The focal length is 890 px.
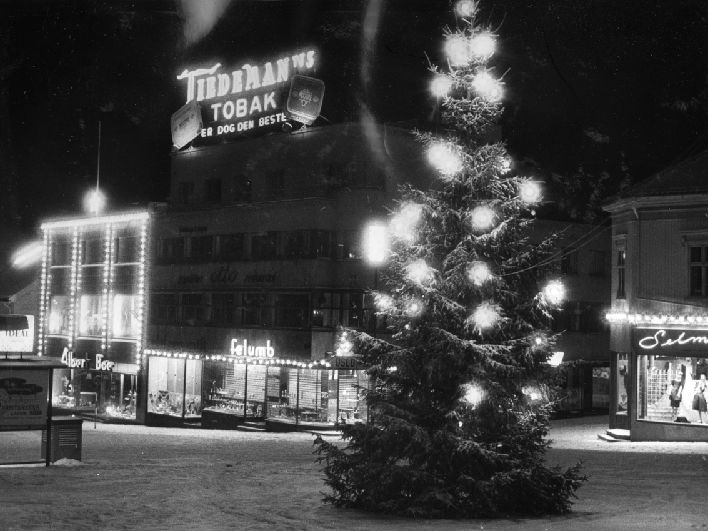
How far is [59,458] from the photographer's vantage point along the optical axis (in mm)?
19834

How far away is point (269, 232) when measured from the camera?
143 feet

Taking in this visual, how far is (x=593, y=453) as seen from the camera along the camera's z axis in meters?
26.6

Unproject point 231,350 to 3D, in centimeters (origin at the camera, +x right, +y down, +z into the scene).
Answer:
(-615, 428, 4452)

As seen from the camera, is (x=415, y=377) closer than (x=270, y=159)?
Yes

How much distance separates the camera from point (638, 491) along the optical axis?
17.0 m

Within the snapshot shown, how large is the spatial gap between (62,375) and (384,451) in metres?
47.1

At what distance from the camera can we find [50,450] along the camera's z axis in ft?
64.8

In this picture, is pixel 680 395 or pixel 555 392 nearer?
pixel 555 392

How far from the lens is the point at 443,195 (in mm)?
14987

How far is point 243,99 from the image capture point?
154 feet

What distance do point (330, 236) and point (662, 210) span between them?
1580cm

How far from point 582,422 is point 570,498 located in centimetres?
2789

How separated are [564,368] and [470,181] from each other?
3.45 metres

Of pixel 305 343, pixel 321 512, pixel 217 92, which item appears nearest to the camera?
pixel 321 512

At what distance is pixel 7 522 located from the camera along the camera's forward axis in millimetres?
12523

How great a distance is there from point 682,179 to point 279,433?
19487mm

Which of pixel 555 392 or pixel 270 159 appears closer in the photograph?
pixel 555 392

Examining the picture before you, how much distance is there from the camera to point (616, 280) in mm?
33313

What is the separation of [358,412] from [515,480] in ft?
85.3

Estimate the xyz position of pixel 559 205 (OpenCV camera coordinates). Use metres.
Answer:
(11.60, -3.37, 49.96)

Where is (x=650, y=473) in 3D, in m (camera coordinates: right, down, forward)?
(6.96, 4.87, 20.76)

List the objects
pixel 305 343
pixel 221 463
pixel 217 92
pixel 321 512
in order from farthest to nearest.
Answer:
pixel 217 92, pixel 305 343, pixel 221 463, pixel 321 512
